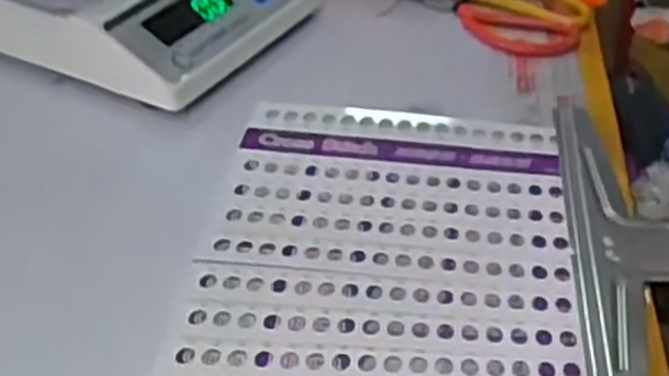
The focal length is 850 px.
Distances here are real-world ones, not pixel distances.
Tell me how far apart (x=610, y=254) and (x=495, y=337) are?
10.0 cm

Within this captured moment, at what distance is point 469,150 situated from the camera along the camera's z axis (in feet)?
1.90

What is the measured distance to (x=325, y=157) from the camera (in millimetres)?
577

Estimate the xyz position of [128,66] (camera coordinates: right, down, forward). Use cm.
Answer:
(-13.7, -8.1, 61.4)

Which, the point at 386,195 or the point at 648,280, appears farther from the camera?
the point at 386,195

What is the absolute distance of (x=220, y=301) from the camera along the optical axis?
480 mm

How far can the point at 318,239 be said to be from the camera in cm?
51.4

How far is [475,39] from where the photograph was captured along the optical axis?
0.71m

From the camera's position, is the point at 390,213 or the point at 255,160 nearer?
the point at 390,213

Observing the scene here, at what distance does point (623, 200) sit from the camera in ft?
1.75

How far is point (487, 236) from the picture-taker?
512 mm

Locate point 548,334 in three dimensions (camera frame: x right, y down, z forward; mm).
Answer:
(116, 80, 448)

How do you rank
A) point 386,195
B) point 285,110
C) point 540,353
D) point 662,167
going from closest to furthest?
point 540,353, point 386,195, point 285,110, point 662,167

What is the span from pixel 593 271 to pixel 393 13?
330 millimetres

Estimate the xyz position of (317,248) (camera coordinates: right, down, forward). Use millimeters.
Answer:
(-10, 36, 509)

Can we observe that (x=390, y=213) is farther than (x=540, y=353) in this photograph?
Yes

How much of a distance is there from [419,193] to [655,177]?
1009 millimetres

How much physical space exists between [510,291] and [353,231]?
10.5 cm

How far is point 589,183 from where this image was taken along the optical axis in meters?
0.54

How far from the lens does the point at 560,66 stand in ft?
2.15

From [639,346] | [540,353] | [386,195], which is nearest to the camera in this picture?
[540,353]

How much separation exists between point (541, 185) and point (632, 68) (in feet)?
3.44

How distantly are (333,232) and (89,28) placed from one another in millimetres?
230
